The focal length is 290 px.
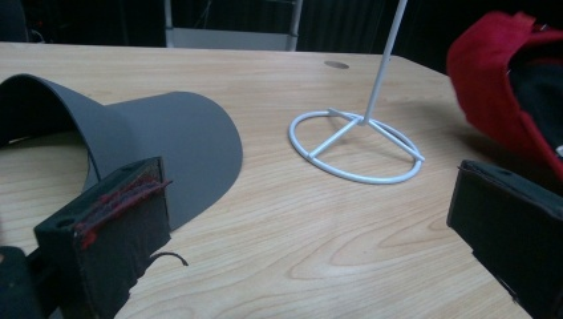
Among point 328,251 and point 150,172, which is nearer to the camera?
point 150,172

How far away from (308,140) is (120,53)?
34.3 centimetres

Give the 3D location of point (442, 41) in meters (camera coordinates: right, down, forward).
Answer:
(0.827, -0.607, 1.469)

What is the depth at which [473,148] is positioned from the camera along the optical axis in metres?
0.338

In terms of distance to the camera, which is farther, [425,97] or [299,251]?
[425,97]

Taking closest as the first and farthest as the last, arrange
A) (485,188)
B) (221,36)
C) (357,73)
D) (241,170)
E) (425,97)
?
(485,188) → (241,170) → (425,97) → (357,73) → (221,36)

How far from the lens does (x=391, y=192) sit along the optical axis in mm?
244

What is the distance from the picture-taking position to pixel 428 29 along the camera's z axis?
1468 mm

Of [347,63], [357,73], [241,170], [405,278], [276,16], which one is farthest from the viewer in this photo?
[276,16]

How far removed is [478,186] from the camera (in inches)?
3.17

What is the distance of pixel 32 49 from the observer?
403 millimetres

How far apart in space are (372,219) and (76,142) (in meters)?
0.247

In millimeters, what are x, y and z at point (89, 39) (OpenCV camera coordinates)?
(-1059, -666, 1576)

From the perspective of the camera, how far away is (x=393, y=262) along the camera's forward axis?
18.2 cm

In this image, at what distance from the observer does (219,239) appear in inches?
6.97

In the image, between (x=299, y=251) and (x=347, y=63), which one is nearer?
(x=299, y=251)

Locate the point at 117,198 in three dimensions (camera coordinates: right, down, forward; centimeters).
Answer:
(-3.9, 0.9, 6.8)

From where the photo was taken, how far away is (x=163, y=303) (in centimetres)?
14.0

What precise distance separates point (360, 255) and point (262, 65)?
0.389 meters

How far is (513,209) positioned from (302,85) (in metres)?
0.386

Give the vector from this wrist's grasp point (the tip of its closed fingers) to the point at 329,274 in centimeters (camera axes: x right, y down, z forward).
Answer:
(1.9, 5.9, 5.4)

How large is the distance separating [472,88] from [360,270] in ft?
0.830

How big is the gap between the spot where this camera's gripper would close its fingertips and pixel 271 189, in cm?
11.4

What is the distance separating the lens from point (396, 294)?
0.163 metres

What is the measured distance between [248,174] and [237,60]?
322mm

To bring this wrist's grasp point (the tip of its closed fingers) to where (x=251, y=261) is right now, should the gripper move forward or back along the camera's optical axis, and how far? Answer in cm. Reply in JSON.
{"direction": "forward", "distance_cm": 5.4}

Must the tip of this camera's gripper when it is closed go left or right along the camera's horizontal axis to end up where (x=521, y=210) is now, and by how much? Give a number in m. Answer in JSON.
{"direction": "right", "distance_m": 0.047}
